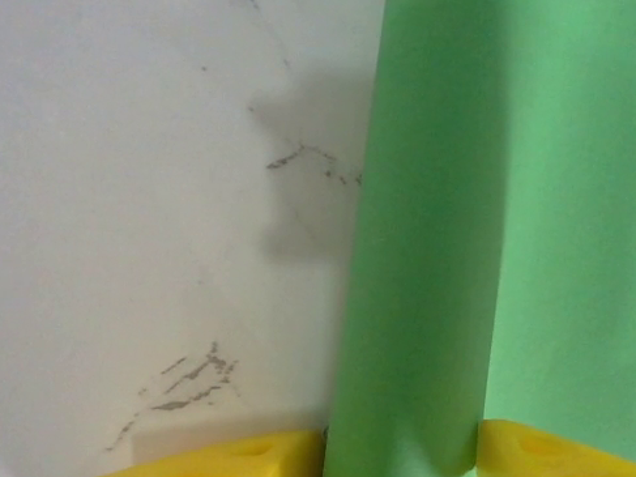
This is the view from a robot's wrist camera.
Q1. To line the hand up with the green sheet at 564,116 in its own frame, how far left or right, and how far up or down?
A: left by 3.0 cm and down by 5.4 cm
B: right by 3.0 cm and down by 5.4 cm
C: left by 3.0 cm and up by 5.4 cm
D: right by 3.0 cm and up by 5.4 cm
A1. D

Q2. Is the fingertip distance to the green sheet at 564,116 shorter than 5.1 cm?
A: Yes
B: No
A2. B

